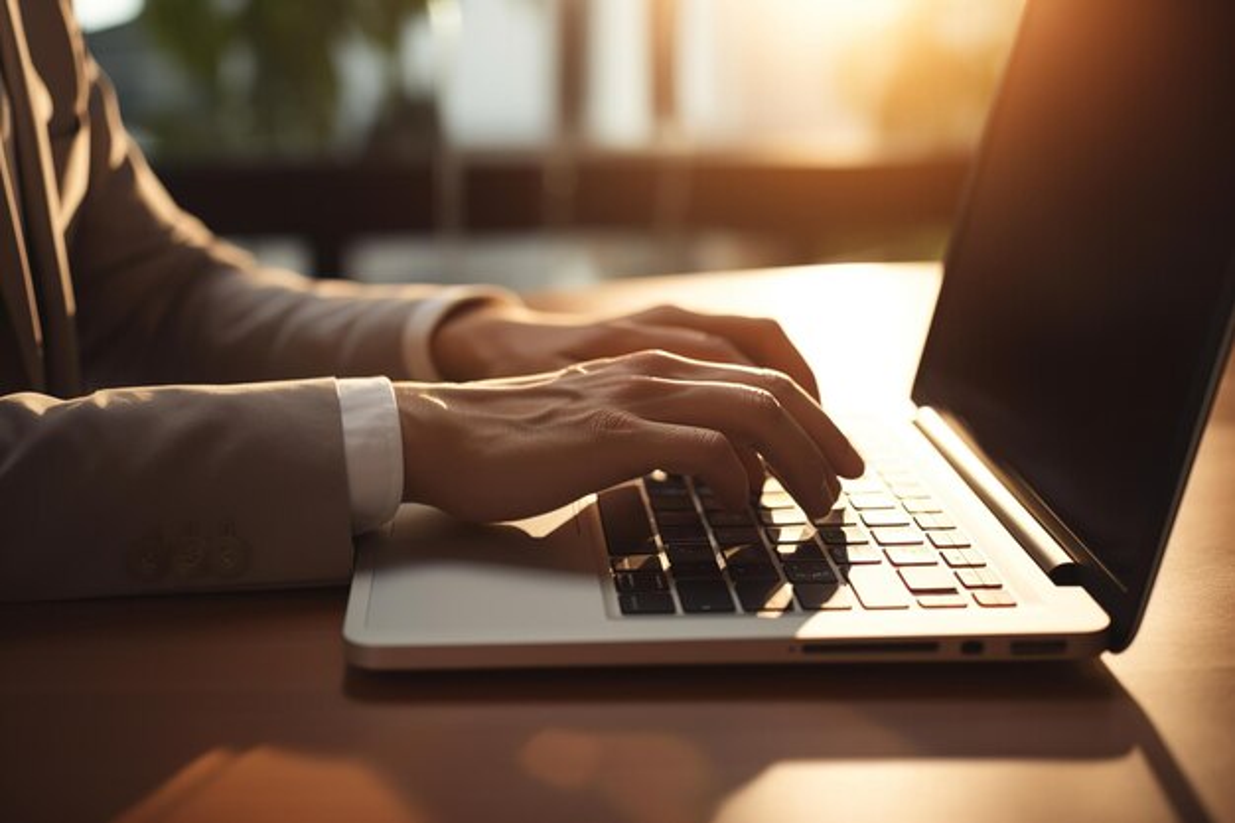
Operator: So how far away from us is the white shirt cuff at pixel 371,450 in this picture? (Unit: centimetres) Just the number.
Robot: 61.1
